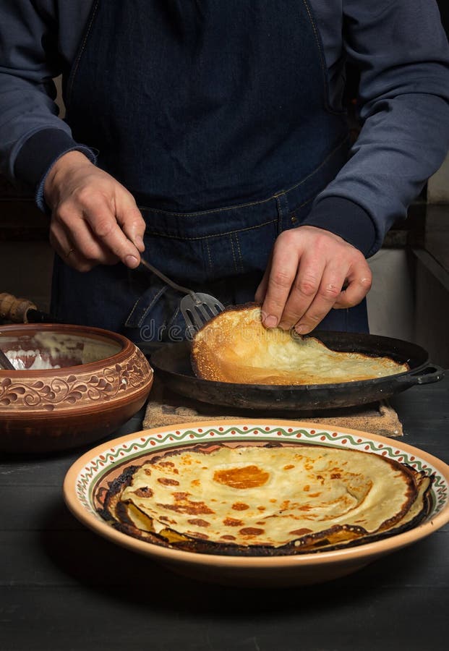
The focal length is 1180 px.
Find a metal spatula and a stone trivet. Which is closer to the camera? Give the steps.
Metal spatula: at (191, 302), depth ≈ 127.2 cm
Stone trivet: at (201, 411), depth ≈ 109.3 cm
Compare the depths: 109.3 < 127.2
Closer: stone trivet
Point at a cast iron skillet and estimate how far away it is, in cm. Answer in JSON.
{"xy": [301, 393], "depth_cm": 101.6}
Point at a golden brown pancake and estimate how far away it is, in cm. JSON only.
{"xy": [264, 499], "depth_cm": 82.1}
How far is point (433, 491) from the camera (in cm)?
81.4
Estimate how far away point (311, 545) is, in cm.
75.5
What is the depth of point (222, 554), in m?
0.745
